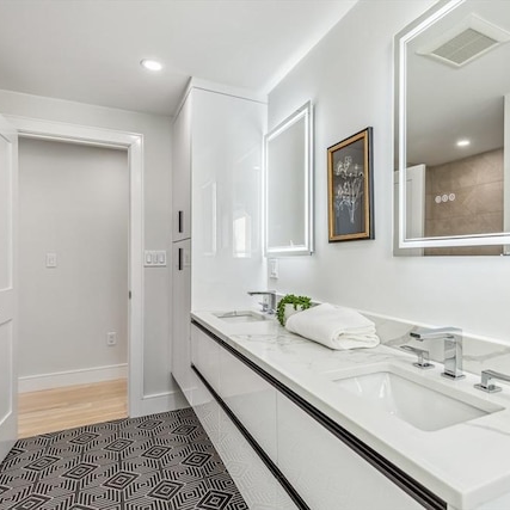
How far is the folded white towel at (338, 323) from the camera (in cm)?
138.4
